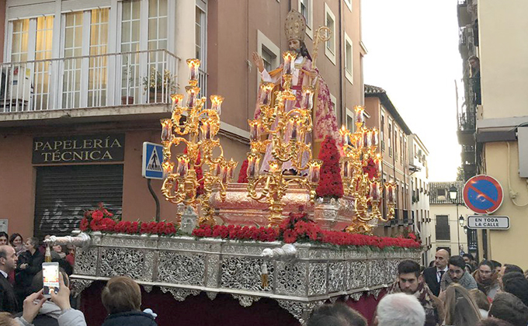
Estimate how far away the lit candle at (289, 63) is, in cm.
779.3
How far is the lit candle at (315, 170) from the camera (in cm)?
792.2
